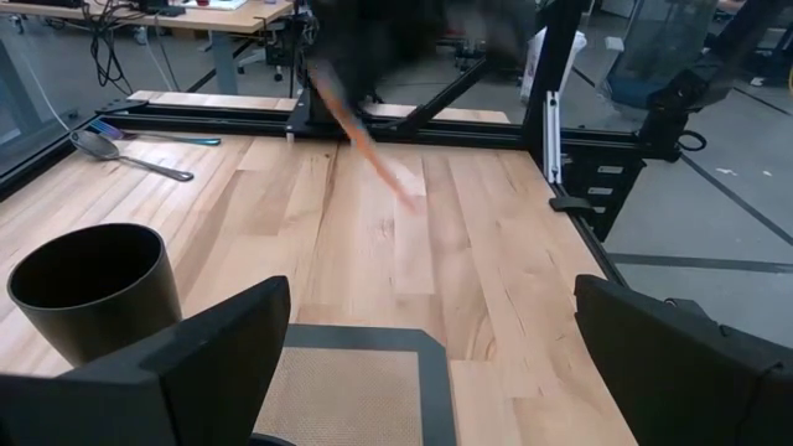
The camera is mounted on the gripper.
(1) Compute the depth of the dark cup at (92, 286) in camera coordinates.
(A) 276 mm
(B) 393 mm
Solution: A
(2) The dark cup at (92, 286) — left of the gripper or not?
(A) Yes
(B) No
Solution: A
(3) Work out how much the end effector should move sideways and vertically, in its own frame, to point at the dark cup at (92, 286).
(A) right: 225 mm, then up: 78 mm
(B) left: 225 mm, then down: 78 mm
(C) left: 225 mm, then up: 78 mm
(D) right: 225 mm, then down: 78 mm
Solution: B
